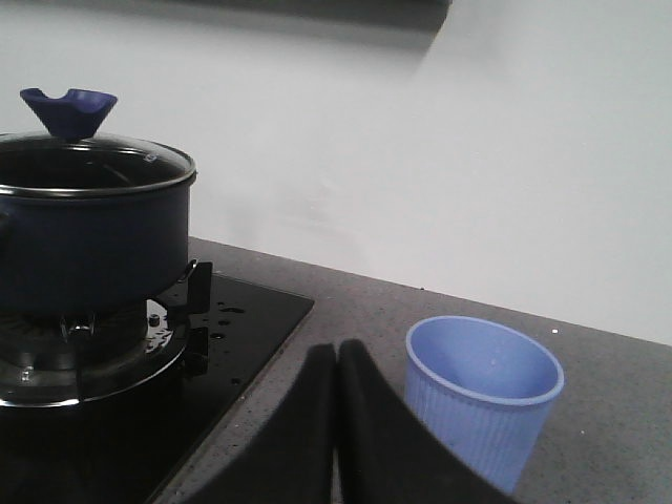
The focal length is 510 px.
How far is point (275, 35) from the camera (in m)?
0.57
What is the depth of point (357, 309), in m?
0.55
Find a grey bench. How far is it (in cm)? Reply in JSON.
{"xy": [620, 420], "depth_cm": 41.9}
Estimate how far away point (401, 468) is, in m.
0.06
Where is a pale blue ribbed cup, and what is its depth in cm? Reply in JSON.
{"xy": [482, 398], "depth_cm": 24.0}
